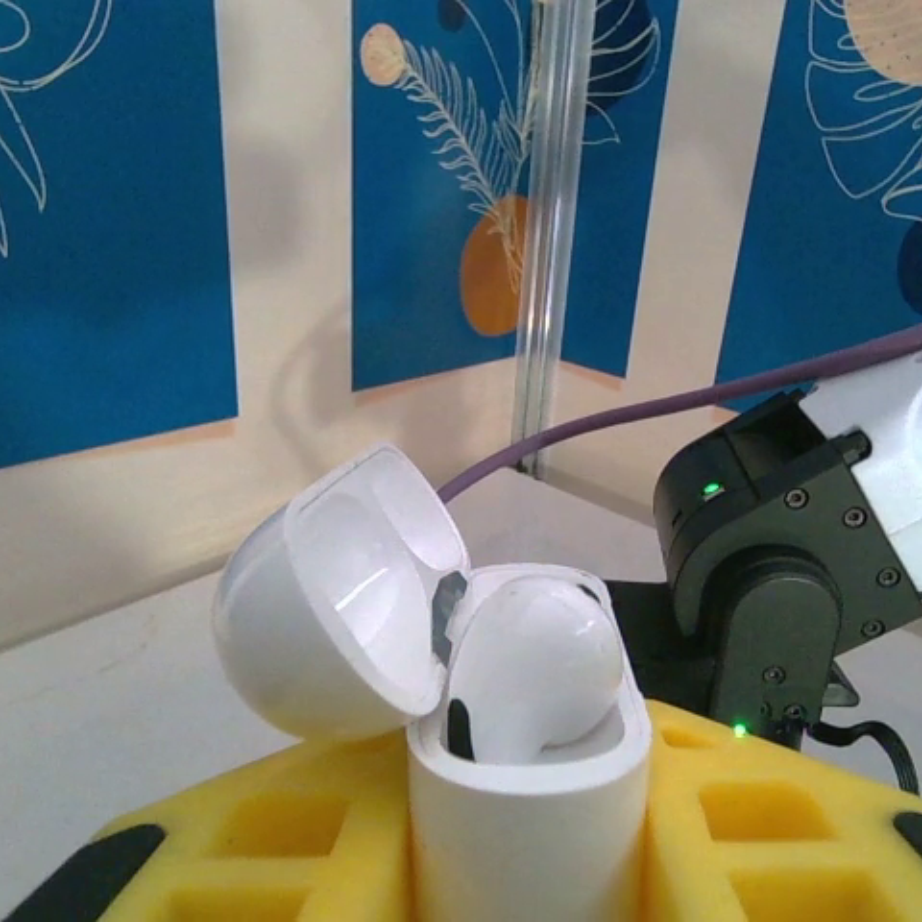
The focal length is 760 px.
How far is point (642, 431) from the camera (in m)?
0.89
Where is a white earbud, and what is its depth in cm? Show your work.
Location: (538, 663)
Opposite edges: (459, 701), (615, 626)
Span in the image = sqrt((615 - 459)^2 + (701 - 626)^2) = 173 px
True span ≈ 1.5 cm
Distance from the camera = focal length * true span / span in the image = 760 * 1.5 / 173 = 6.6 cm
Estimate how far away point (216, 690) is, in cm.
52.9
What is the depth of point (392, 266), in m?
0.76
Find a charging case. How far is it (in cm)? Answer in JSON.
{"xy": [350, 594], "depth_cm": 6.1}
